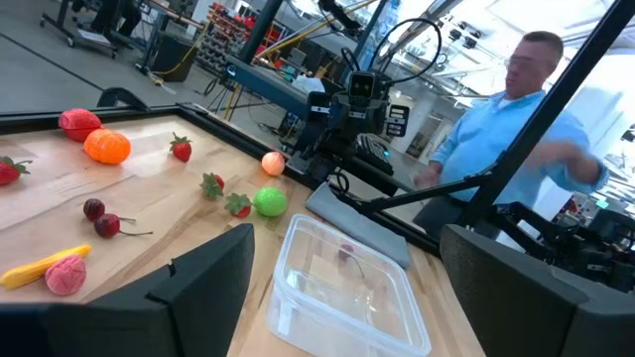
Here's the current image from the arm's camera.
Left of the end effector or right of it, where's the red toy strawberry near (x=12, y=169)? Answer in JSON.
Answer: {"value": "left"}
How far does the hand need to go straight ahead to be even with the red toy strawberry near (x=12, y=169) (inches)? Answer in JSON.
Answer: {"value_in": 7.2}
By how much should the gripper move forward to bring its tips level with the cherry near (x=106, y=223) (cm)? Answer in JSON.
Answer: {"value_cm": 15.7}
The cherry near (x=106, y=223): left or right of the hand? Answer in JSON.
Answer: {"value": "left"}
